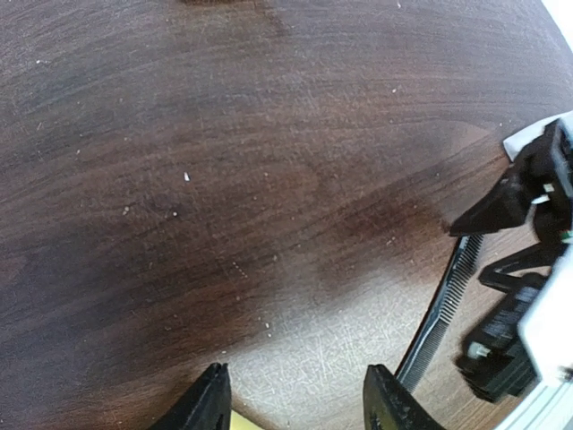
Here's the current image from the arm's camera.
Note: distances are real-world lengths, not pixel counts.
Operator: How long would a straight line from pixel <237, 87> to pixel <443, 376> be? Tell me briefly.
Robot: My estimate is 24.9 centimeters.
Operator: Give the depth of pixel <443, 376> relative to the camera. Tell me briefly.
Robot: About 18.7 centimeters from the camera.
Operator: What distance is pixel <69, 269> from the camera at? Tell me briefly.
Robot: Maybe 13.7 centimeters.
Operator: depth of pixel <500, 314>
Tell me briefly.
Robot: It's roughly 9.5 centimeters from the lens.
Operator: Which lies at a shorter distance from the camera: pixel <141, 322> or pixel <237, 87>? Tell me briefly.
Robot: Should be pixel <141, 322>.
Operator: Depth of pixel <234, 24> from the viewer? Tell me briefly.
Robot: The depth is 17.9 centimeters.
